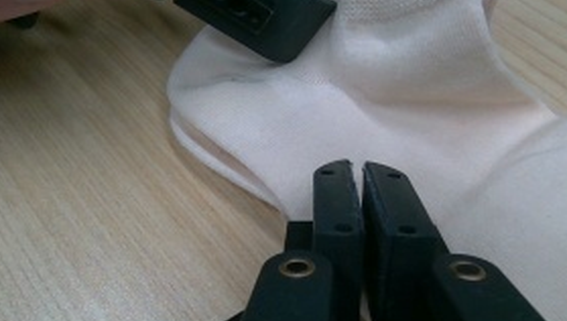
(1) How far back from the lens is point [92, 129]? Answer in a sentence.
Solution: The distance between the lens and point [92, 129] is 13.9 cm.
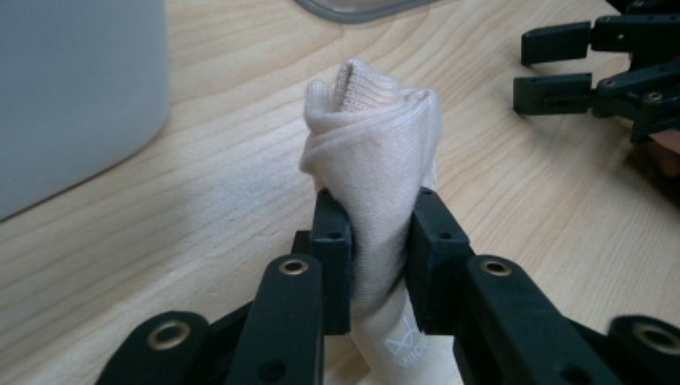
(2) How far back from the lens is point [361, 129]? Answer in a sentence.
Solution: The distance between the lens and point [361, 129] is 7.8 cm.
